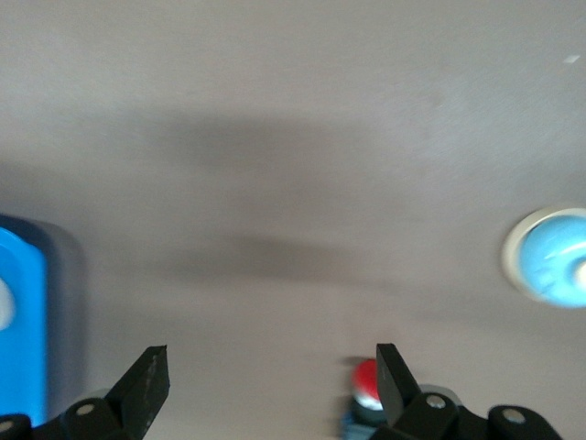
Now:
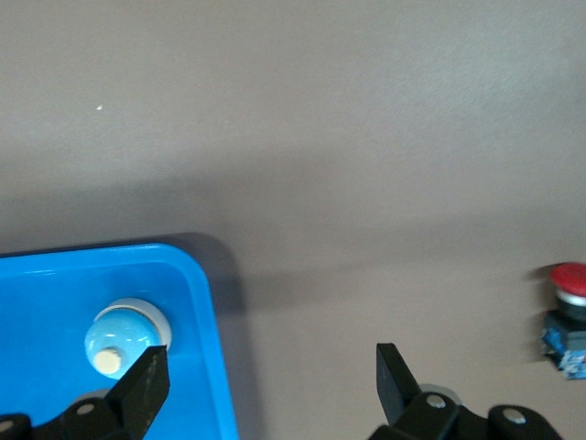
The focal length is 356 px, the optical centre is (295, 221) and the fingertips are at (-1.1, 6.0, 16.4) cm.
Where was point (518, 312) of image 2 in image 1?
[328, 389]
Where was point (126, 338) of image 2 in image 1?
out of view
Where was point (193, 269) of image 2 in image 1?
[28, 259]
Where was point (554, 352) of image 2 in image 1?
[340, 435]
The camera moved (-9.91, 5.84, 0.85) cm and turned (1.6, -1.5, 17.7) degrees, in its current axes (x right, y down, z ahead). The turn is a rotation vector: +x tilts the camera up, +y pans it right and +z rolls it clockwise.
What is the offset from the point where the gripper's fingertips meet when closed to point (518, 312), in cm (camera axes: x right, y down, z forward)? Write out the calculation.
Match in image 1: (328, 389)
Lens distortion: small
With the camera's turn undone = (328, 389) rotated by (-1.6, 1.5, -17.7) degrees = (390, 382)
Disparity in x = 390 - 518 = -128 px
Pixels from centre = 390 - 295 = 95 px
Depth = (focal length · move right - pixels from centre · move ahead) / disparity = (356 · (-9.91) - 95 · 0.85) / (-128) = (-3527.96 - 80.75) / (-128) = -3608.71 / (-128) = 28.2 cm
Right of the camera ≈ 17.9 cm
Down from the camera ≈ 7.3 cm
From the fingertips = (right, down, depth) - fingertips = (17.9, 7.3, 28.2) - (-1.1, 6.0, 16.4) = (19.0, 1.3, 11.8) cm
Would the fingertips close on that exact spot? no
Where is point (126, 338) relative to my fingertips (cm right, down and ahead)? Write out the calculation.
Match in image 1: out of view, so can't triangulate
Depth by eye ≈ 26.9 cm
Right of the camera = (x - centre x) · depth / focal length = (126 - 295) · 26.9 / 356 = -12.8 cm
Down from the camera = (y - centre y) · depth / focal length = (338 - 221) · 26.9 / 356 = 8.8 cm
From the fingertips = (right, down, depth) - fingertips = (-12.8, 8.8, 26.9) - (-1.1, 6.0, 16.4) = (-11.7, 2.8, 10.5) cm
Would the fingertips close on that exact spot? no
